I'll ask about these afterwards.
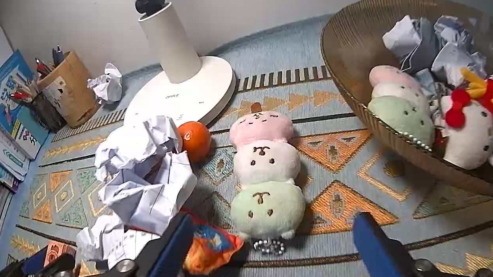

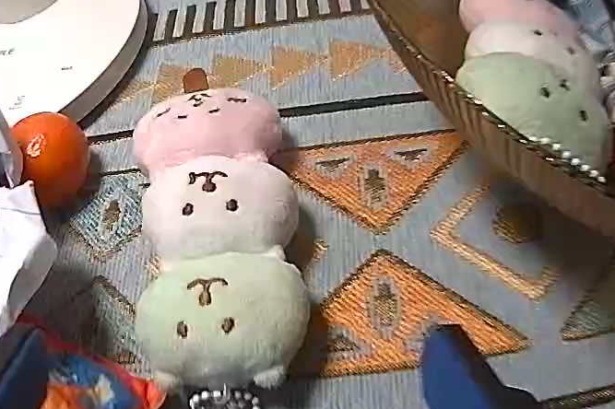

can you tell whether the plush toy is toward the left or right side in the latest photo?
right
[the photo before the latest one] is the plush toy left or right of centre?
right
